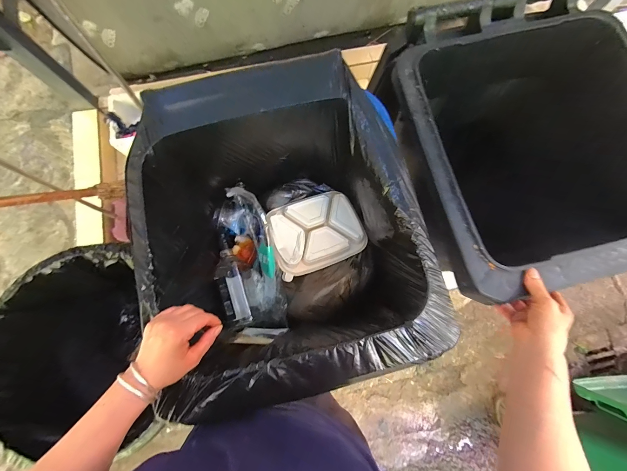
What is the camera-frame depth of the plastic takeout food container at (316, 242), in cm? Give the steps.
Opposite edges: (273, 249), (357, 215)
True span across the line of sight ~ 22.1 cm
Span in pixels = sqrt((357 - 273)**2 + (249 - 215)**2) = 91 px
Focal length ~ 280 px
Depth = focal length * true span / span in pixels = 280 * 22.1 / 91 = 68.0 cm
